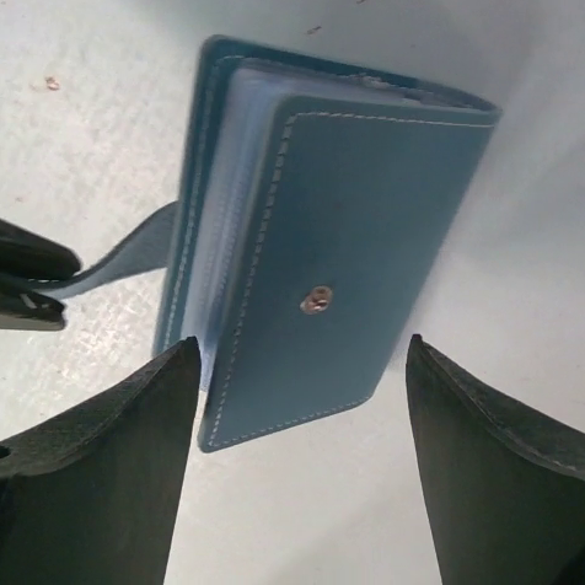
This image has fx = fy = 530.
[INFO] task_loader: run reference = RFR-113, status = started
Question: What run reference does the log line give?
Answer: The run reference is RFR-113.

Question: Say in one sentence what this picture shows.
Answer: A stitched blue-grey card holder lies between your dark gripper fingers while another gripper at the left holds its strap.

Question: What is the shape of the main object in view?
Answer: It is rectangular with slightly rounded corners.

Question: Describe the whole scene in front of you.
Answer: A blue-grey card holder with stitched edges and a small metal snap on its cover sits over a pale, speckled surface, with clear sleeves showing inside it. Your two dark fingers come in from the bottom corners, on either side of it. At the left, another dark gripper holds the holder's strap.

